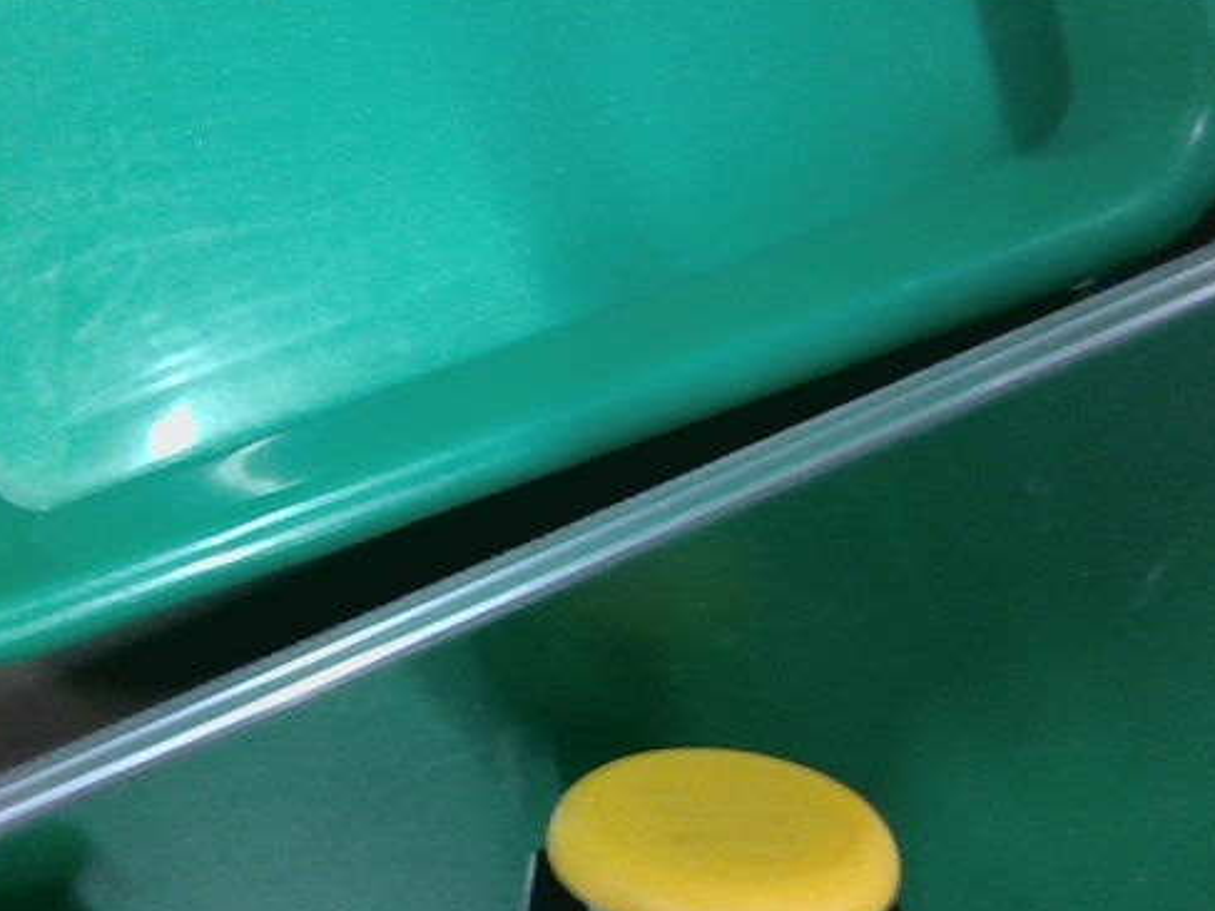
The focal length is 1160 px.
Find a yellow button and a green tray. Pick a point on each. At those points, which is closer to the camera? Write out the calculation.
Yellow button: at (728, 862), depth ~ 13.3 cm
Green tray: at (252, 235), depth ~ 20.7 cm
Depths: 13.3 < 20.7
Closer: yellow button
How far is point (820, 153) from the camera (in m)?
0.21
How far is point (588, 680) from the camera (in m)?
0.16
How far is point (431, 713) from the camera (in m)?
0.16
